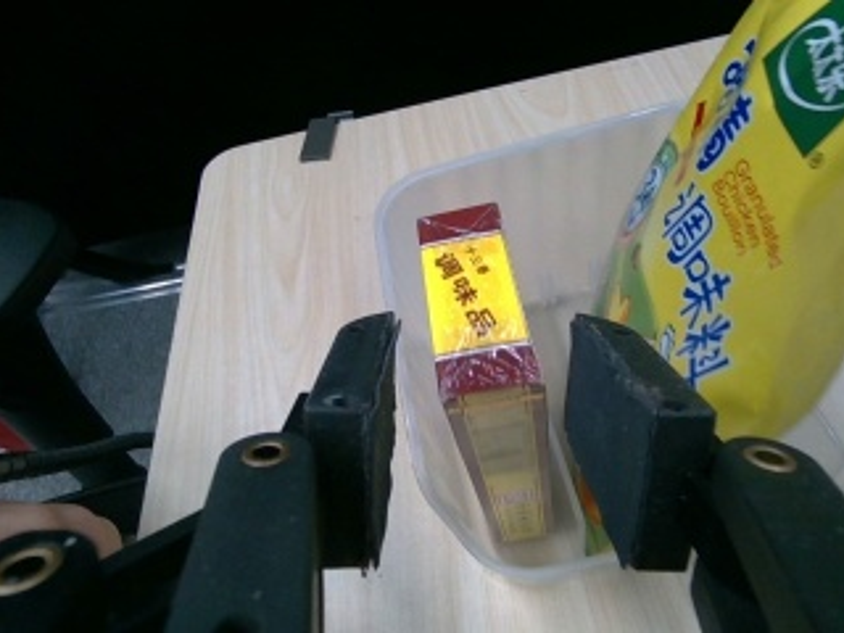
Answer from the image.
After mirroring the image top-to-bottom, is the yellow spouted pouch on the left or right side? right
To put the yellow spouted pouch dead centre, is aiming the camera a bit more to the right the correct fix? yes
